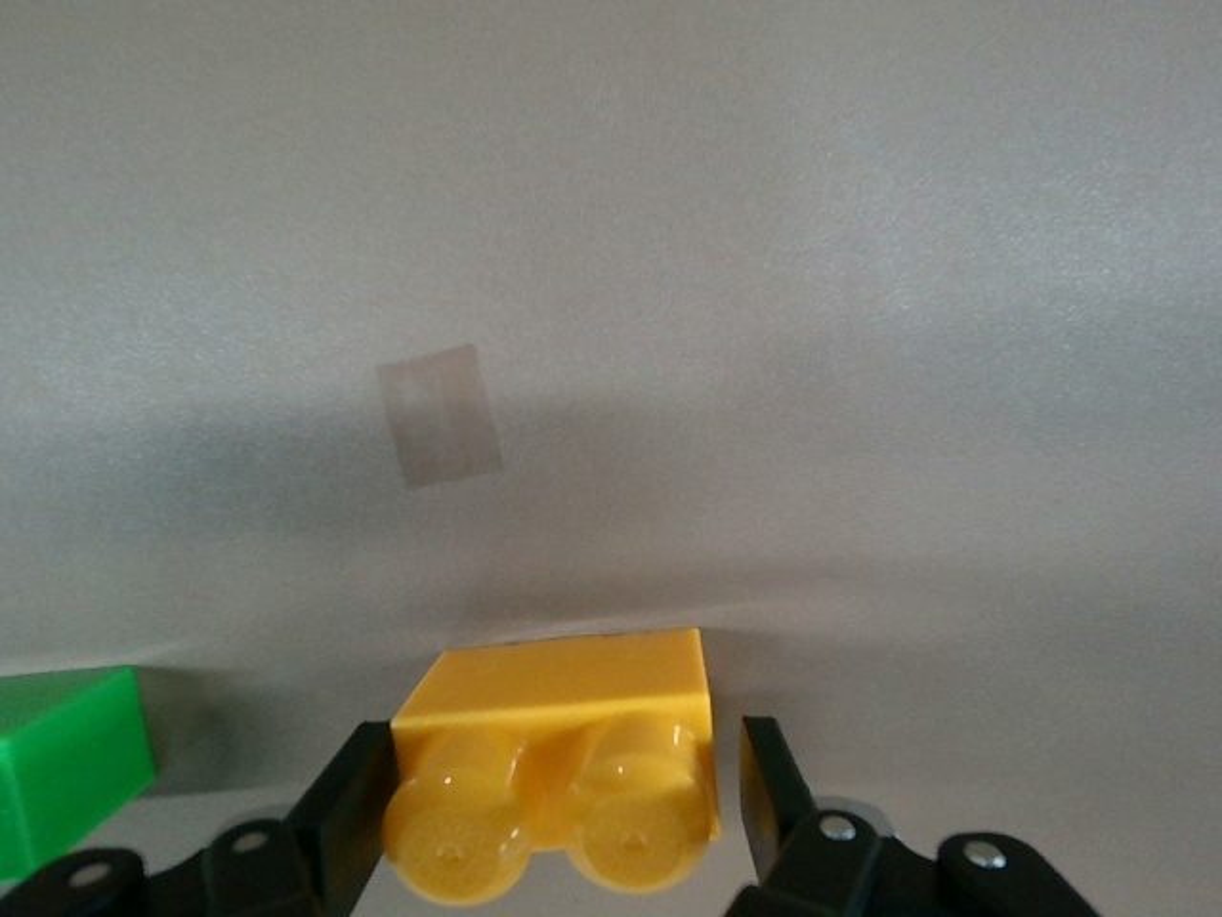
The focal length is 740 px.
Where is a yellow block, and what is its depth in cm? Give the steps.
Pixel: (569, 744)
Edges: (402, 779), (713, 757)
Size in pixels = sqrt((713 - 402)^2 + (779 - 757)^2) = 312 px
Real size ≈ 5.8 cm
Depth = focal length * real size / size in pixels = 740 * 5.8 / 312 = 13.8 cm
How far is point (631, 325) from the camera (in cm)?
16.8
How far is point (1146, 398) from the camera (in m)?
0.166
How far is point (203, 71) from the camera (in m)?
0.164
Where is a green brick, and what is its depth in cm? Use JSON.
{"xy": [73, 736], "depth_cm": 16.2}
